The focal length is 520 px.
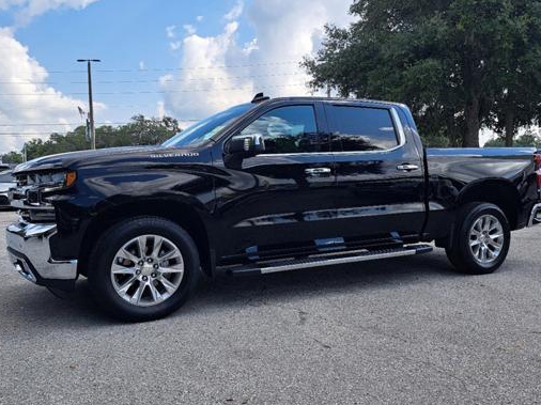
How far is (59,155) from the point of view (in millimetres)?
4289

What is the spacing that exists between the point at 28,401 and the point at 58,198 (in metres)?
1.66

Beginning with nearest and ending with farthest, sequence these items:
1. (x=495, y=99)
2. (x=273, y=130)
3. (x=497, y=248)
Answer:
(x=273, y=130) < (x=497, y=248) < (x=495, y=99)

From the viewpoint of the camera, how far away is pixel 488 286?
532 cm

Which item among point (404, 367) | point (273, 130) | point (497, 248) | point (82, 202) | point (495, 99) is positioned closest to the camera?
point (404, 367)

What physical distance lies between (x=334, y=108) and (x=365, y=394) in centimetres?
308

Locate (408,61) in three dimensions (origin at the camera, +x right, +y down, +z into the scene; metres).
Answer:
(5.27, -5.37, 19.84)

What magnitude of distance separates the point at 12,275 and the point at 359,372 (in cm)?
465

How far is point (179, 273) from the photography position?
171 inches

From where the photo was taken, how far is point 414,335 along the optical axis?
3.89 m

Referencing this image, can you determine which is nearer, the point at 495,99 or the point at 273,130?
the point at 273,130

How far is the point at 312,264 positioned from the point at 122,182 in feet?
6.10

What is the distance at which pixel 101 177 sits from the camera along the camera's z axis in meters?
4.13

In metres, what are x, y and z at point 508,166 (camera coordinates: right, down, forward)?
(2.77, -0.42, 6.06)

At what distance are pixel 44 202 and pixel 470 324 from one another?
3.50 metres

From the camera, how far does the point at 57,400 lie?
9.54ft

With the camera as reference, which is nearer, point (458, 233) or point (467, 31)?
point (458, 233)

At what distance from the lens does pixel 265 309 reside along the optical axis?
4627 mm

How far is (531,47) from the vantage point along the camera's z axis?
1788cm

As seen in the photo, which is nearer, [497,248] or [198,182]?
[198,182]

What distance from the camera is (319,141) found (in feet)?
16.6

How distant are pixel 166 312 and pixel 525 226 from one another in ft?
14.5

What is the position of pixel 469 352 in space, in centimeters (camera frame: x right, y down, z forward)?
(136, 102, 353)
